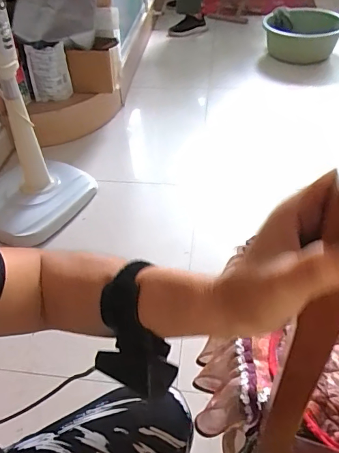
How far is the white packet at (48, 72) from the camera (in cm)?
157.0
